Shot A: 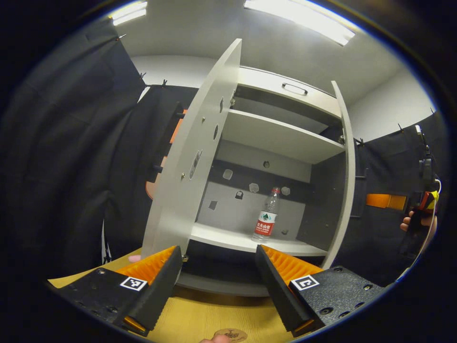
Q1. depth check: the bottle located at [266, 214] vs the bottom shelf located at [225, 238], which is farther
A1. bottle

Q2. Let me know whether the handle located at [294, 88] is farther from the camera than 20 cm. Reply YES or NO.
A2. YES

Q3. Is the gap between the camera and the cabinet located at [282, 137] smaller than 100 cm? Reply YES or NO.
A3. YES

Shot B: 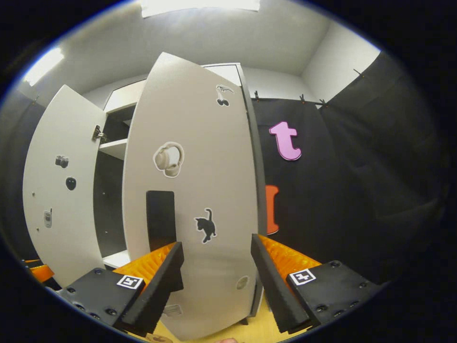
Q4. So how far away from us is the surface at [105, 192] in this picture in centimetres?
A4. 40.4

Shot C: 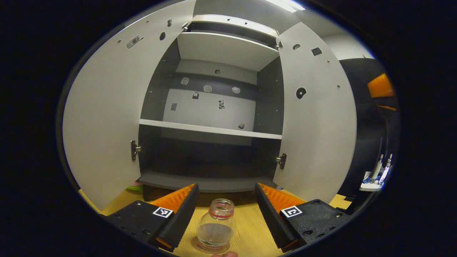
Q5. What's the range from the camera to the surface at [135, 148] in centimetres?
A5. 21.4

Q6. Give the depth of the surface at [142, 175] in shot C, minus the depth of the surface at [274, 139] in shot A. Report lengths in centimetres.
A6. -31.4

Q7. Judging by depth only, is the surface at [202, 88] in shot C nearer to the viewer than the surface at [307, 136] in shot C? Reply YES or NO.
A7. NO

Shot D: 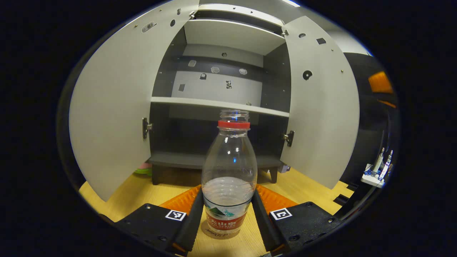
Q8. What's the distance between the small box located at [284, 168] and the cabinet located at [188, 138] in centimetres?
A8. 47.8

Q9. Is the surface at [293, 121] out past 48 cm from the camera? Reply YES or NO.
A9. NO

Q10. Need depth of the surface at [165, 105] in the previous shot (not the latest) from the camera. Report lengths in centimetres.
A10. 49.0

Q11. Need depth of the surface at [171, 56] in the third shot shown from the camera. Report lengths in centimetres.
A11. 35.2

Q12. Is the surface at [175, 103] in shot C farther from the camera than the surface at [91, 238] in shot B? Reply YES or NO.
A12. YES

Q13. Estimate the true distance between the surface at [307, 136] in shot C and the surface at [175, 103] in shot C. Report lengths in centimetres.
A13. 55.5

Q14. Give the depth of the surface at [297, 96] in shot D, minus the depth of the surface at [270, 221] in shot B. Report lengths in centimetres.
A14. -45.2

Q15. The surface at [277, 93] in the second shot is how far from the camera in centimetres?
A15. 136.0

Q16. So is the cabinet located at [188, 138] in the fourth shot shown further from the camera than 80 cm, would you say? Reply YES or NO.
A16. NO

